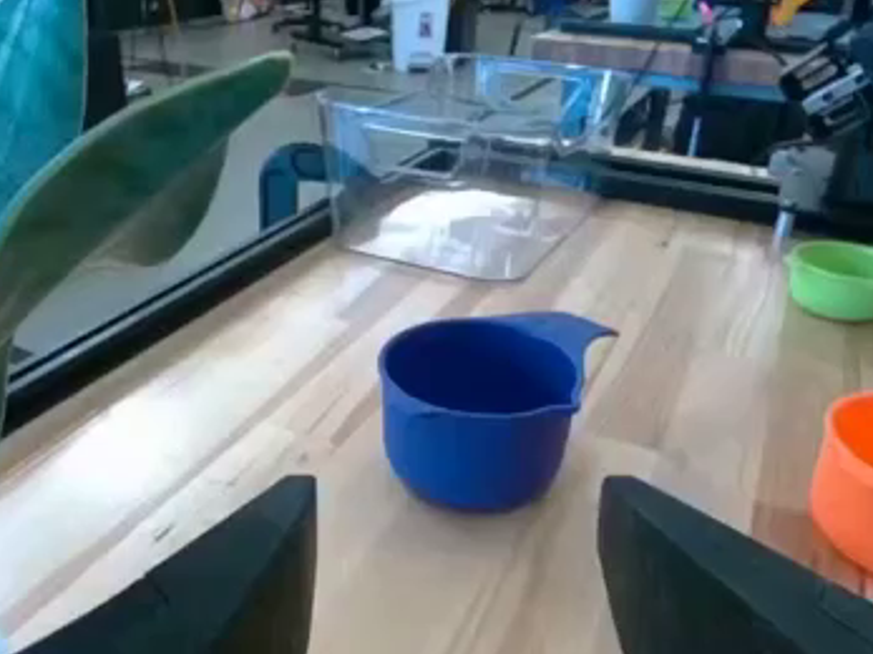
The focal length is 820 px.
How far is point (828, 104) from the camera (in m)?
0.523
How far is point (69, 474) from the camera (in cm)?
35.6
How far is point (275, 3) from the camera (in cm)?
548.0
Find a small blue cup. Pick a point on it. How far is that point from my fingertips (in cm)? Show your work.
Where the fingertips would meet: pixel (471, 516), depth ~ 11.0 cm
Small blue cup: pixel (481, 376), depth ~ 37.6 cm
Forward = object depth - fingertip depth = 37.6 - 11.0 = 26.6 cm
Right of the fingertips ~ 2.9 cm
Down from the fingertips ~ -1.8 cm
Straight-line distance = sqrt(forward**2 + right**2 + down**2) = sqrt(26.6**2 + 2.9**2 + (-1.8)**2) = 26.8 cm
